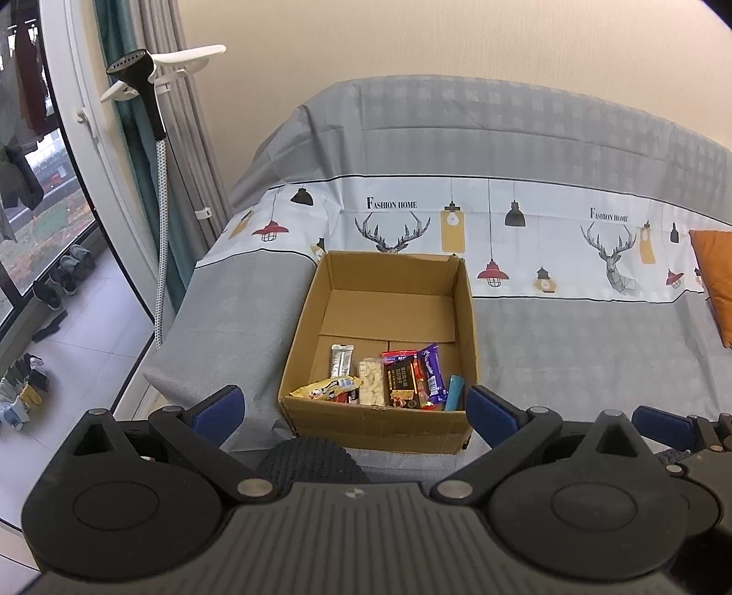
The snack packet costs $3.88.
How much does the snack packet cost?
The snack packet costs $3.88.
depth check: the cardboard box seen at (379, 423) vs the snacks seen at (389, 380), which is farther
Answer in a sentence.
The more distant is the snacks.
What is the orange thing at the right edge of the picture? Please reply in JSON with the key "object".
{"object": "cushion"}
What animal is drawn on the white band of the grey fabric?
The white band has drawings of deer with large antlers.
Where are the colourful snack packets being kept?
The snack packets are inside the open cardboard box.
